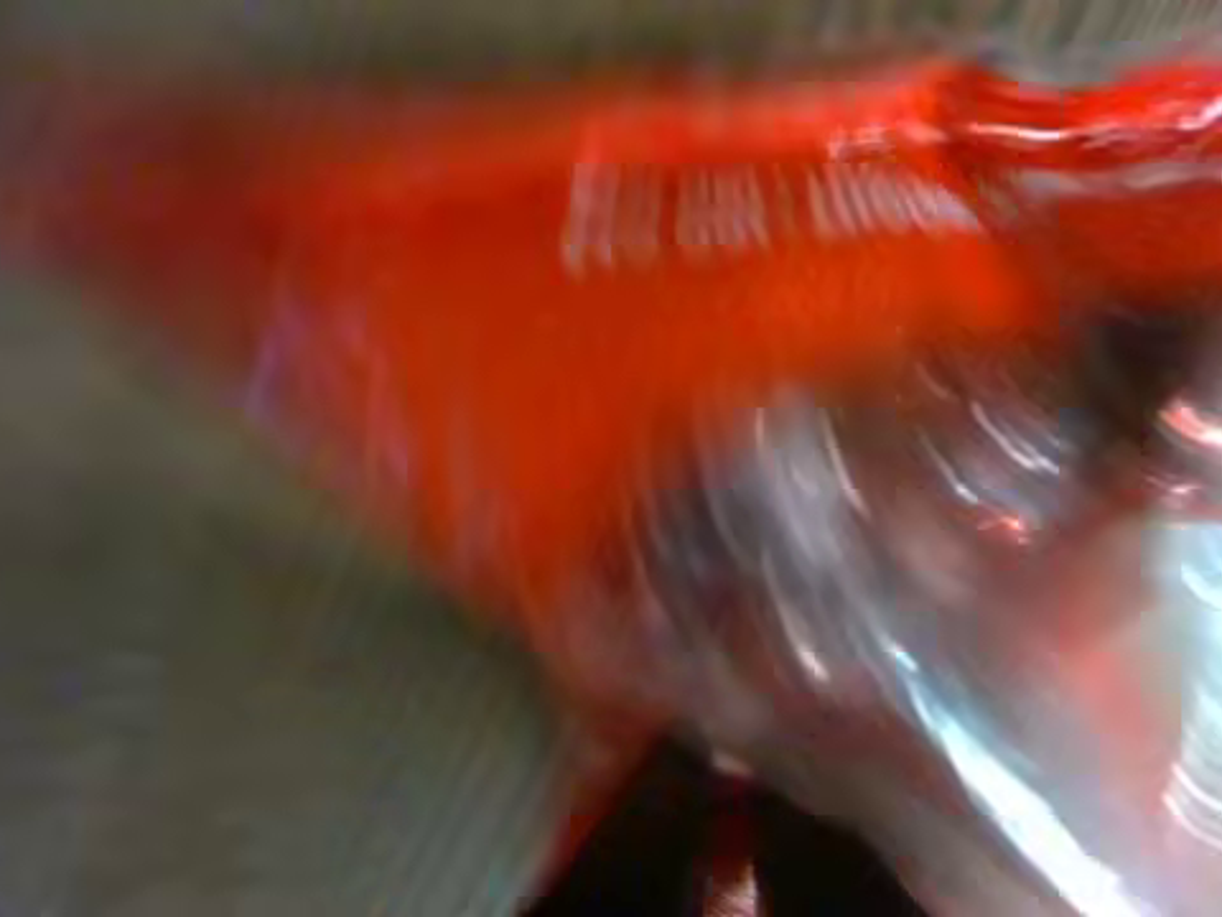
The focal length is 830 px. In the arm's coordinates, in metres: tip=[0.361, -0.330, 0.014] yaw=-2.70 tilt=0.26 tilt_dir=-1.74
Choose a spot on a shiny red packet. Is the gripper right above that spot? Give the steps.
Shiny red packet: at (759, 284)
Spot straight below the gripper: (705, 686)
Gap right in the image ≈ 0.008 m
Gap up in the image ≈ 0.053 m
Image right, in the arm's axes = (cos(yaw), sin(yaw)) = (cos(-2.70), sin(-2.70)) = (-0.904, -0.427)
Image up, in the arm's axes = (-sin(yaw), cos(yaw)) = (0.427, -0.904)
Move = gap right × image right + gap up × image up = 0.008 × (-0.904, -0.427) + 0.053 × (0.427, -0.904) = (0.015, -0.051) m
New position = tip + move = (0.361, -0.330) + (0.015, -0.051) = (0.376, -0.381) m
Distance to move = √(0.015² + (-0.051)²) = 0.053 m
Lined up (within 0.02 m)? 0.053 ≥ 0.02, so no
